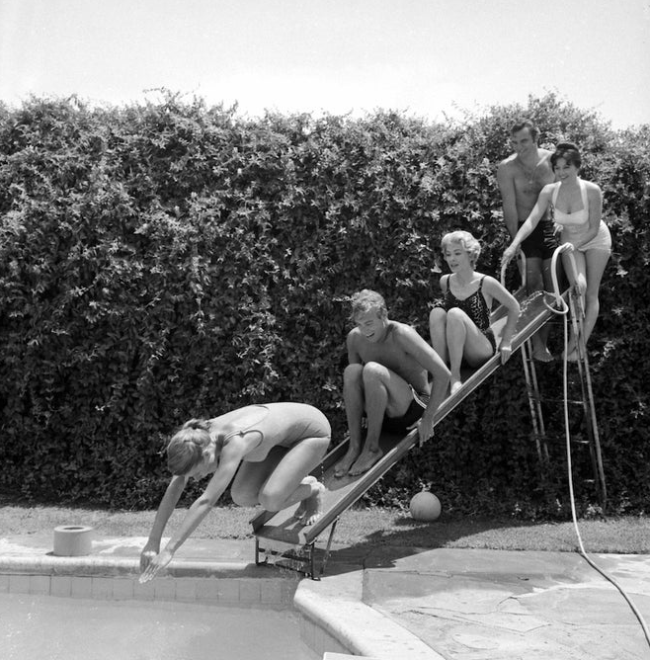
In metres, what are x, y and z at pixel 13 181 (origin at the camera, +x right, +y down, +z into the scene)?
(-3.23, -1.54, 8.52)

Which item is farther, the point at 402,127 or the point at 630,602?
the point at 402,127

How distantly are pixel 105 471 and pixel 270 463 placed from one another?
345 centimetres

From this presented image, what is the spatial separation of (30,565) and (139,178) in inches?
164

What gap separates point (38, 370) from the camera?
827 centimetres

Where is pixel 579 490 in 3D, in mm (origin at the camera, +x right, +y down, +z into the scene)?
(2426, 1531, 7827)

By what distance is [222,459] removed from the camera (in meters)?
4.66

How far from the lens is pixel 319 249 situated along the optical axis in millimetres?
8090

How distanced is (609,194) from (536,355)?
174 centimetres

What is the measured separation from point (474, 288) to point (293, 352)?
7.07 feet

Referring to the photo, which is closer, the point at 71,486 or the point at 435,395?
the point at 435,395

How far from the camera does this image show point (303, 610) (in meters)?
4.69

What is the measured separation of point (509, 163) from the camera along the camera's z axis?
7.42m

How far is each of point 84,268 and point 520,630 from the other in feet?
18.6

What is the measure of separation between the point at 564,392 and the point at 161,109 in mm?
4854

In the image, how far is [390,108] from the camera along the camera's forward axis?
8.34m

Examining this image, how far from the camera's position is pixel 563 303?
703cm

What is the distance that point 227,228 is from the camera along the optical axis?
8.13m

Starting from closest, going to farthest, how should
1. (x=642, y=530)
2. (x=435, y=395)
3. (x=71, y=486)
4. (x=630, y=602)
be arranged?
1. (x=630, y=602)
2. (x=435, y=395)
3. (x=642, y=530)
4. (x=71, y=486)

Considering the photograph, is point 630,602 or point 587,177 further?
point 587,177

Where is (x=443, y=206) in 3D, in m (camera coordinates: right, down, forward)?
(1.15, -1.19, 7.96)

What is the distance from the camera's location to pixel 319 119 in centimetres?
831

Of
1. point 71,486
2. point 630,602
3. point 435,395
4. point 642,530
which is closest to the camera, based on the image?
point 630,602
